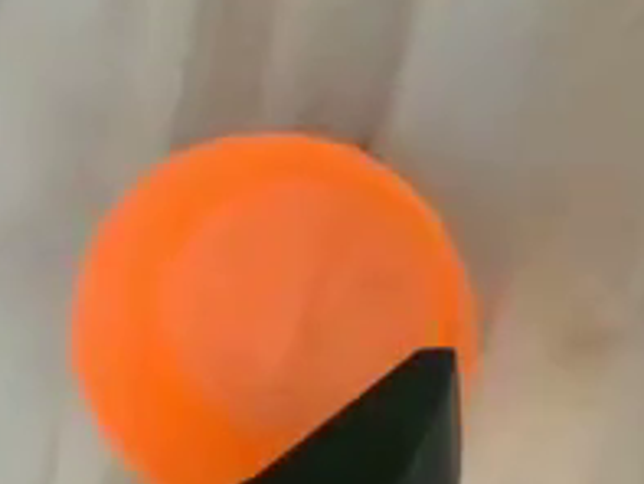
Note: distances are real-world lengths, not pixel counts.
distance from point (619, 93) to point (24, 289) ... 21 cm
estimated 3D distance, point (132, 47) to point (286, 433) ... 14 cm
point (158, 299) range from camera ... 37 cm
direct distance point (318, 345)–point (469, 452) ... 6 cm
